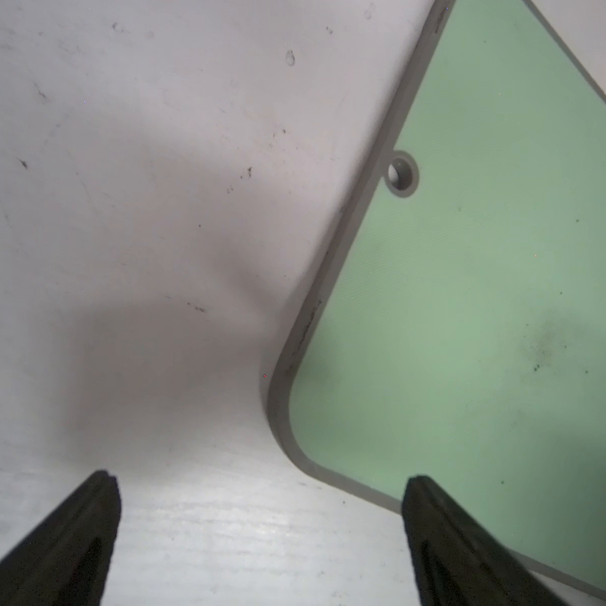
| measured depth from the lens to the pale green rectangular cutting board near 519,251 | 17.0 centimeters. |
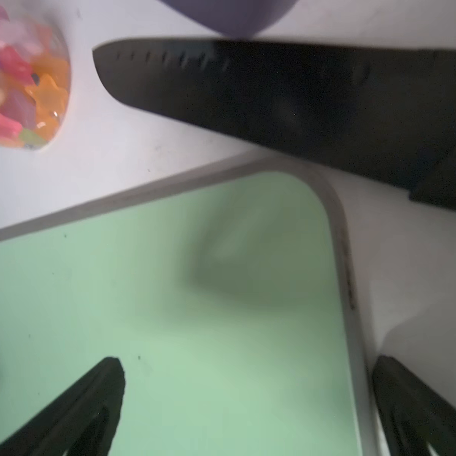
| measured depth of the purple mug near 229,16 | 11.0 centimeters. |
